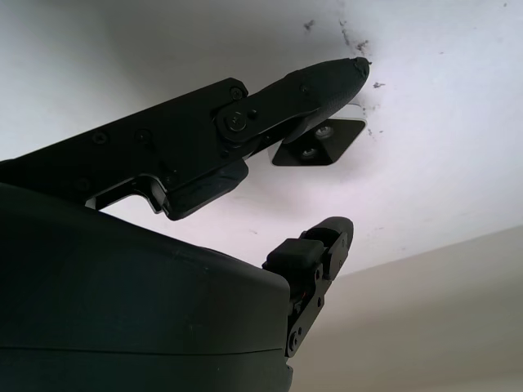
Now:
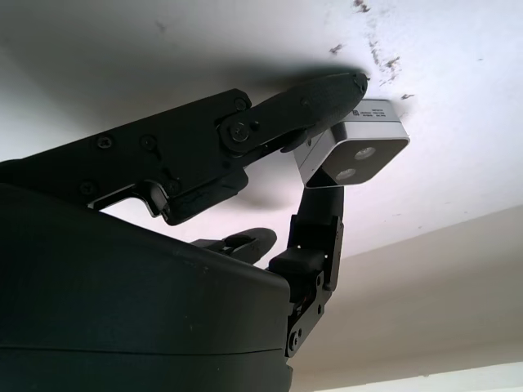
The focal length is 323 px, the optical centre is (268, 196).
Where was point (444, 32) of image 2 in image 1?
[406, 18]
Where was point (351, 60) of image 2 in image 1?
[324, 38]
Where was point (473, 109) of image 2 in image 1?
[441, 107]
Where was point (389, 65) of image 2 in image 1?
[359, 48]
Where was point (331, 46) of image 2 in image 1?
[305, 21]
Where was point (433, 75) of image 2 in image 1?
[400, 64]
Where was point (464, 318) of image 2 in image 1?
[447, 345]
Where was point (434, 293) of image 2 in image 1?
[417, 318]
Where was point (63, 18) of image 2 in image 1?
out of view
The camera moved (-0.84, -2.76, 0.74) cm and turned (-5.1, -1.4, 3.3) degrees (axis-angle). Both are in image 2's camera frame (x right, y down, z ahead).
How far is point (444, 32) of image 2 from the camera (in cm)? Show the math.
Match in image 1: (406, 18)
Lens distortion: small
Without the rotation = (406, 18) rotated by (5.1, 1.4, -3.3) degrees = (412, -32)
Parallax in y = -32 − 32 = -64 px
Pixels from centre = -32 − 196 = -228 px
Depth = (focal length × move down − pixels from centre × move ahead) ÷ parallax = (323 × (-2.76) − (-228) × 0.74) ÷ (-64) = (-891.48 − (-168.72)) ÷ (-64) = -722.76 ÷ (-64) = 11.3 cm
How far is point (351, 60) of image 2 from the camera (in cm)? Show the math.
Match in image 1: (324, 38)
Lens distortion: small
Without the rotation = (324, 38) rotated by (5.1, 1.4, -3.3) degrees = (325, -4)
Parallax in y = -4 − 60 = -64 px
Pixels from centre = -4 − 196 = -200 px
Depth = (focal length × move down − pixels from centre × move ahead) ÷ parallax = (323 × (-2.76) − (-200) × 0.74) ÷ (-64) = (-891.48 − (-148)) ÷ (-64) = -743.48 ÷ (-64) = 11.6 cm
